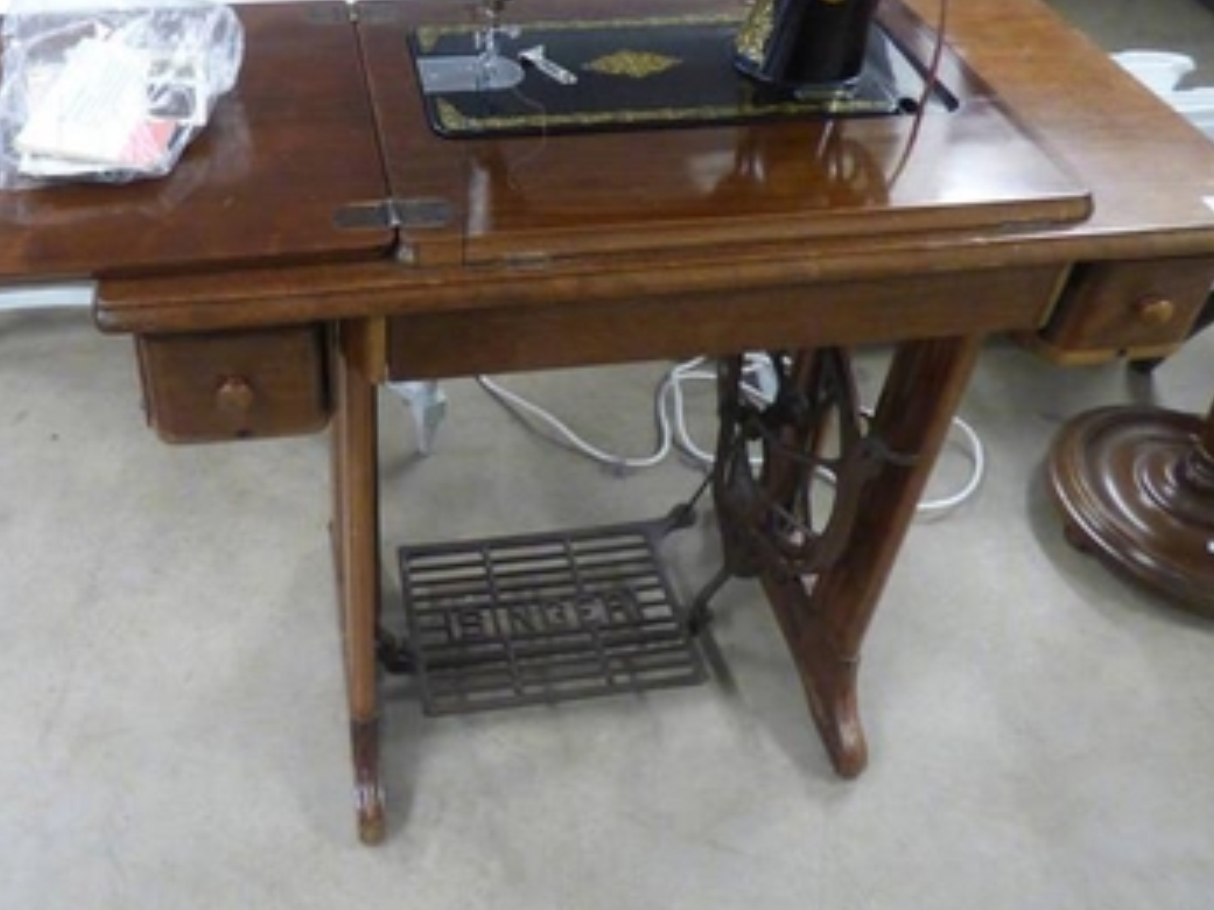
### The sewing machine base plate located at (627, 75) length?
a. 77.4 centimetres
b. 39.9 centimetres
b

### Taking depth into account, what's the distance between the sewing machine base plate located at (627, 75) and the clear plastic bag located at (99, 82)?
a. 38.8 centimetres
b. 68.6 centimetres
a

